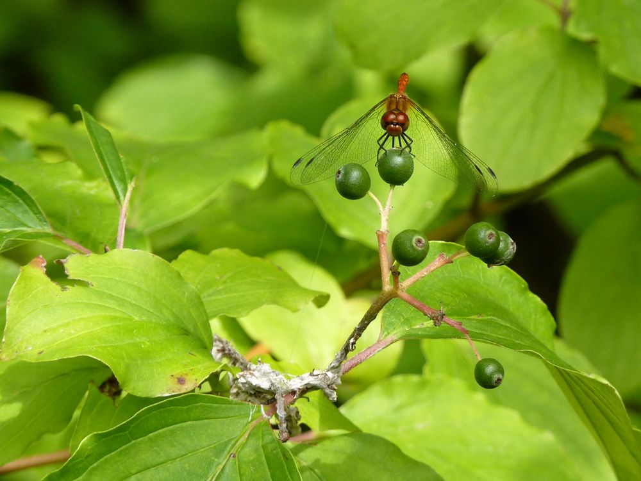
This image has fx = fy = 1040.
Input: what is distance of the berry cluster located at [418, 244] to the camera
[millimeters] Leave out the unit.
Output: 220
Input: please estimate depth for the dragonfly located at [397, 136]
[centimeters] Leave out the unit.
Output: 28
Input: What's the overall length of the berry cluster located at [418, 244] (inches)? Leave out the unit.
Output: 2
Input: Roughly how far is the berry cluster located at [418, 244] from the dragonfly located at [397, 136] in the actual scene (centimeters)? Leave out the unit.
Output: 7
